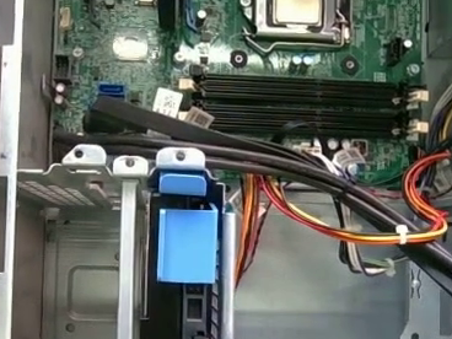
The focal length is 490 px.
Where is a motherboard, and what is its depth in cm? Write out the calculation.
Position in the image: (283, 38)
Endpoints: (55, 59), (421, 59)
Apparent size = 421 - 55 = 366 px
Actual size ≈ 24.4 cm
Depth = focal length · actual size / apparent size = 490 · 24.4 / 366 = 32.7 cm
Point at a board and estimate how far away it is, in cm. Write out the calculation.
Position in the image: (113, 42)
Endpoints: (59, 33), (420, 33)
Apparent size = 420 - 59 = 361 px
Actual size ≈ 24.2 cm
Depth = focal length · actual size / apparent size = 490 · 24.2 / 361 = 32.8 cm
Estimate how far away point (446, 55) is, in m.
0.334
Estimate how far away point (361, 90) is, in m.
0.318
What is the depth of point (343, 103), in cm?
31.6
